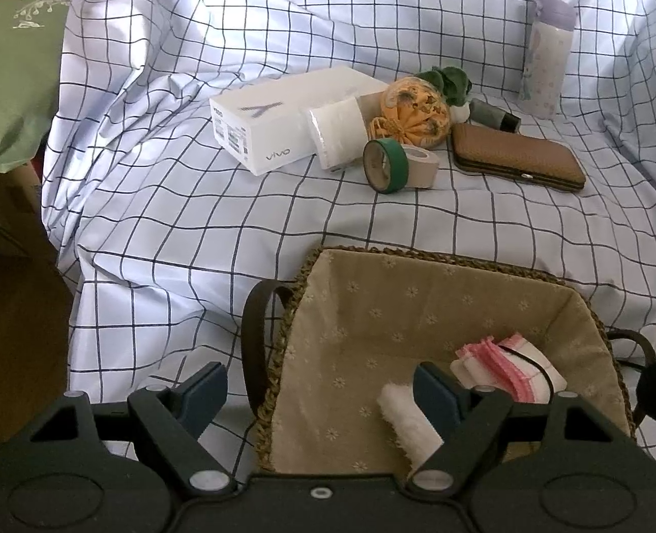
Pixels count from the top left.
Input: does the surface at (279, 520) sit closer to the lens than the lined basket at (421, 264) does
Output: yes
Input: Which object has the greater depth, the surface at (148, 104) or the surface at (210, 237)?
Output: The surface at (148, 104) sits farther back.
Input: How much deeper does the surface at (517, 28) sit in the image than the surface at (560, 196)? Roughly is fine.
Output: Roughly 12 cm farther from the camera.
